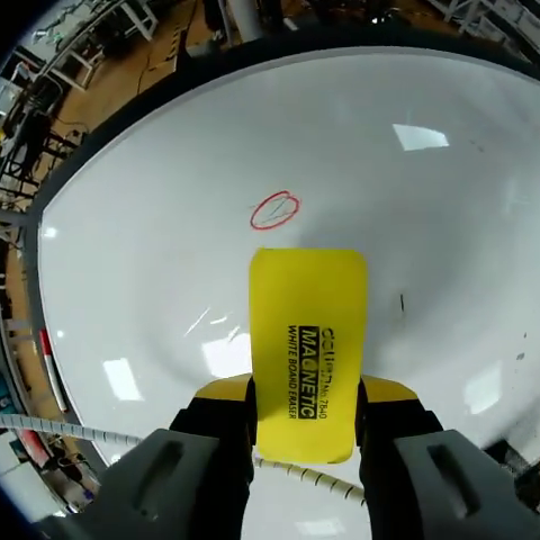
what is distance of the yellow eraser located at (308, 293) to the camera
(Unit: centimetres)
9.4
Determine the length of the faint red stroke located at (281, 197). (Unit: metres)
0.037
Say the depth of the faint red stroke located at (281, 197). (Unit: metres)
0.154
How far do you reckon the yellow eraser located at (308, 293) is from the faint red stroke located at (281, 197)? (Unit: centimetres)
8.7
